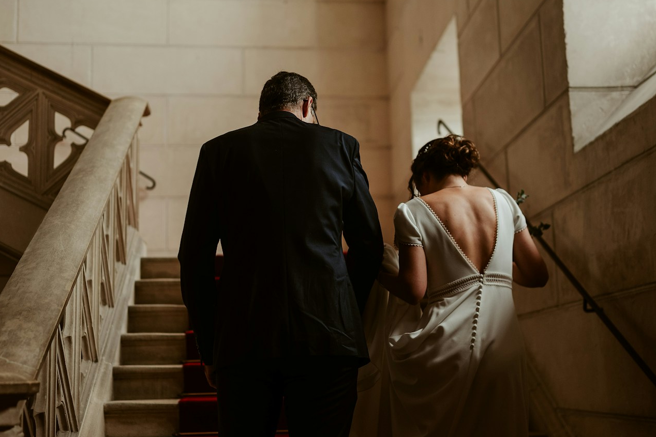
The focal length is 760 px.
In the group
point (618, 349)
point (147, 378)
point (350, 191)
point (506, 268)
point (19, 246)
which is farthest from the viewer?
point (19, 246)

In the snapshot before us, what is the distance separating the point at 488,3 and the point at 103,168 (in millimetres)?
2646

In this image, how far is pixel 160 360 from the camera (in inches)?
172

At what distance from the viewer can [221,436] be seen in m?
2.07

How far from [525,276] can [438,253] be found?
38 cm

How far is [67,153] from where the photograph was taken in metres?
7.51

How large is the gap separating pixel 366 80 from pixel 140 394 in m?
4.79

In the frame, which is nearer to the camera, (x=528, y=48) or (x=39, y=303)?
(x=39, y=303)

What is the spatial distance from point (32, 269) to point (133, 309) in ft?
6.02

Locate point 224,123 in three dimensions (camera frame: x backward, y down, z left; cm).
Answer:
(-773, -97, 106)

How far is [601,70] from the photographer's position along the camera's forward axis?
3.65 m

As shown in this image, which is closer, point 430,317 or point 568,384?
point 430,317

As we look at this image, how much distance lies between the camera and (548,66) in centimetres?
388

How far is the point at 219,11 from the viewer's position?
7.89m

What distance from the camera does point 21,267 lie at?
2.87 metres

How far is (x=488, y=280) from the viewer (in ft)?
8.44

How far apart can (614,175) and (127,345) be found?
2.79 meters

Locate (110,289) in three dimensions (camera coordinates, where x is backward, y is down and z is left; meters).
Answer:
(-4.24, 0.39, 1.21)

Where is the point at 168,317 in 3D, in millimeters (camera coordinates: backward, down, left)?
(-4660, 609, 973)

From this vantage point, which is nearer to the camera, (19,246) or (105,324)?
(105,324)

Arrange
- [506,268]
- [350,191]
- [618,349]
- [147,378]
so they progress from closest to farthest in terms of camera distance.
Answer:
[350,191]
[506,268]
[618,349]
[147,378]

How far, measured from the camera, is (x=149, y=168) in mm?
7582

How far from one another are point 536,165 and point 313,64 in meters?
4.27
